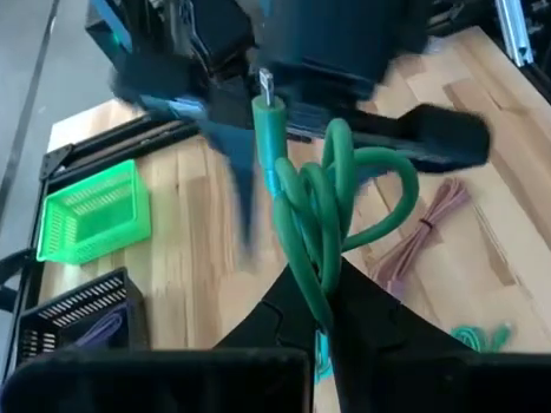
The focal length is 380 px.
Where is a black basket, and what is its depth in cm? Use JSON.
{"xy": [53, 323], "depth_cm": 49.1}
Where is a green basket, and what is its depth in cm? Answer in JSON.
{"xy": [96, 211], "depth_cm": 59.2}
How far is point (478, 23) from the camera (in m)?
0.56
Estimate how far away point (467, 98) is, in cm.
50.1
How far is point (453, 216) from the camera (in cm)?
42.5
